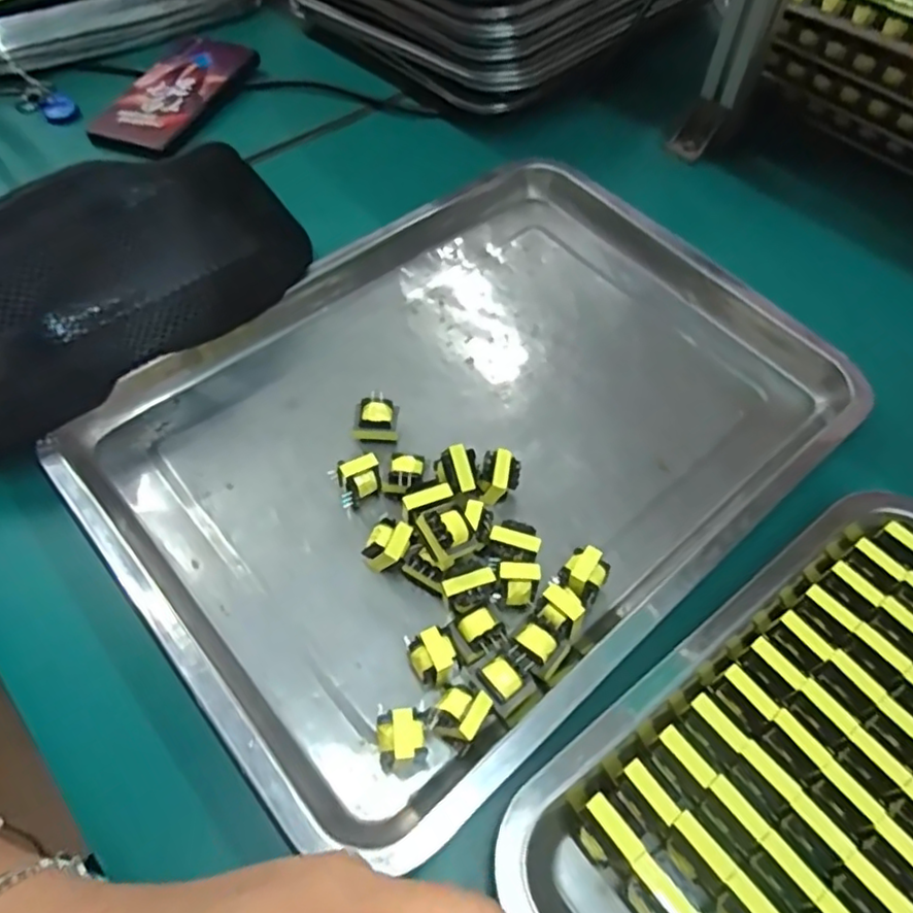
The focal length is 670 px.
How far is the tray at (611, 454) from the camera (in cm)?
38.1
